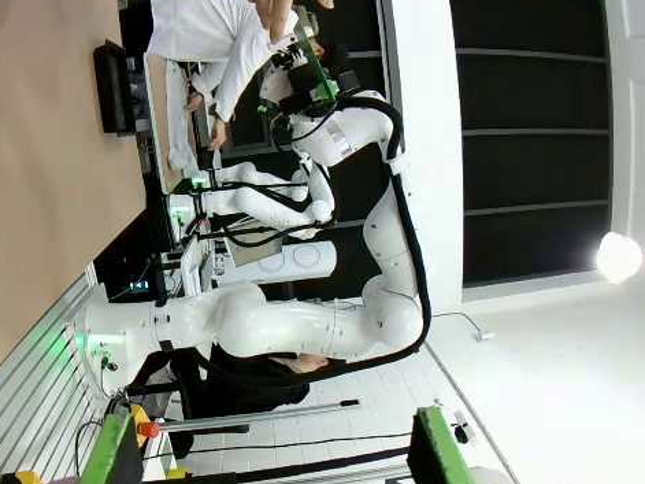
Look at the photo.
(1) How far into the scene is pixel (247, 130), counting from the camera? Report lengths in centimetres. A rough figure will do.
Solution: 477 centimetres
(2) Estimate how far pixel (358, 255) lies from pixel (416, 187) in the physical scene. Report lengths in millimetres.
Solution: 1030 millimetres
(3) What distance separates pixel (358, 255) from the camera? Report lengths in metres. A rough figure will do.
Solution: 5.43 metres
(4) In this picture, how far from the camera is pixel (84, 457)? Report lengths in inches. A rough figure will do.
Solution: 32 inches
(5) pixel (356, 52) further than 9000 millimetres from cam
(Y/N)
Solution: N
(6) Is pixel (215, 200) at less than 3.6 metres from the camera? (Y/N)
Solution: Y
